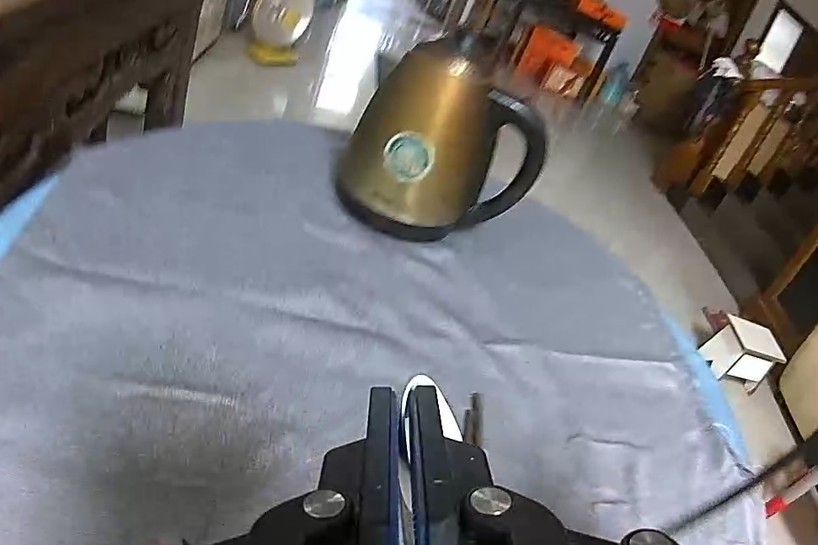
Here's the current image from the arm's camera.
What's the z-distance of the brass electric kettle from the camera in inches?
Approximately 20.9 in.
For this image, determine the depth of the grey cloth. Use inches.
The grey cloth sits about 15.5 in away.
11 in of clearance, enough for the brass electric kettle?
Yes
What's the 3D distance the grey cloth at (190, 323) to the brass electric kettle at (415, 159) in inches?
Somewhere around 11.0 in.
